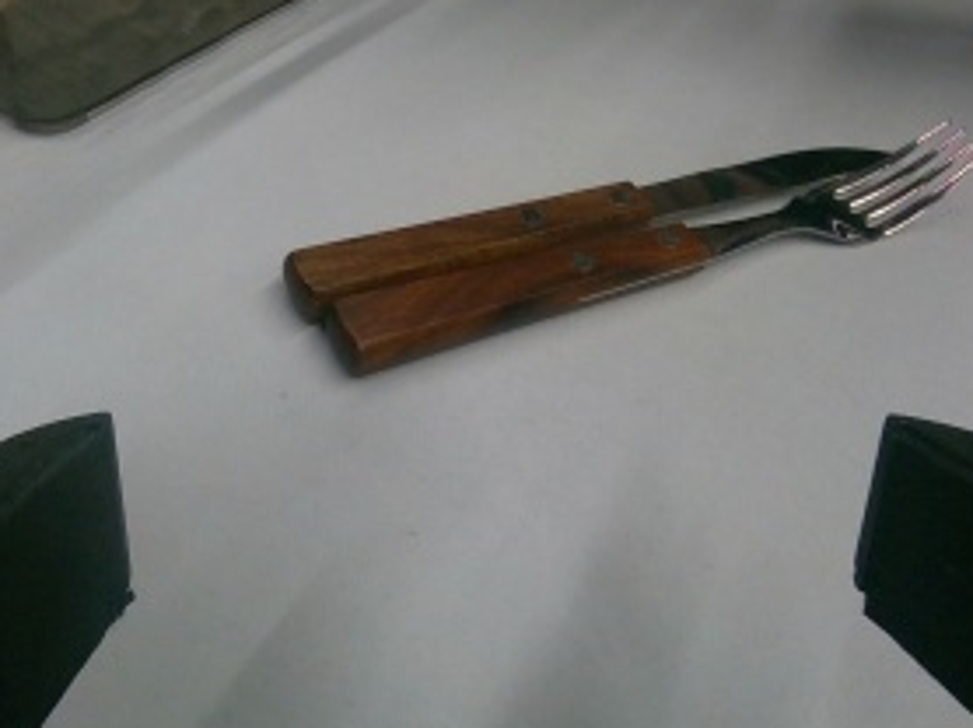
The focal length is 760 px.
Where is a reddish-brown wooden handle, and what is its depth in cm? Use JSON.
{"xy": [397, 323], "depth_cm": 15.9}
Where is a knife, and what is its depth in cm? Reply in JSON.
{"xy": [334, 271], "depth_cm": 16.4}
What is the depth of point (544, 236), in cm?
18.4
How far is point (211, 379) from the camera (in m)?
0.157
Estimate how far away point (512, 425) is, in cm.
16.0
